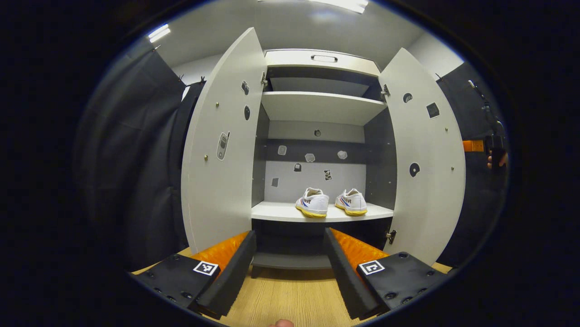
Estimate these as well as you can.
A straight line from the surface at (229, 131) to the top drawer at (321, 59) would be 51 centimetres long.
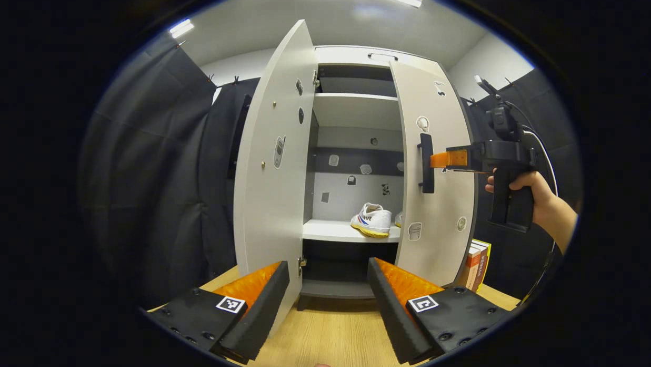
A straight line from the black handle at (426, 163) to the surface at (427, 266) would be 30 centimetres long.
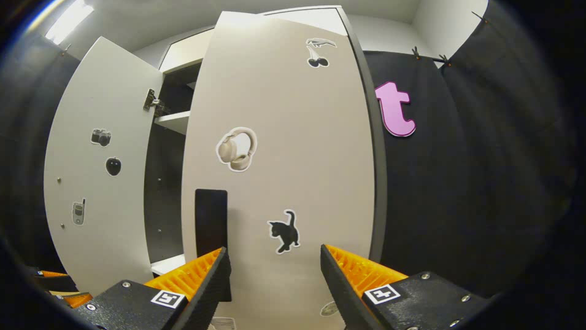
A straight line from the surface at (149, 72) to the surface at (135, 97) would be 11 centimetres long.
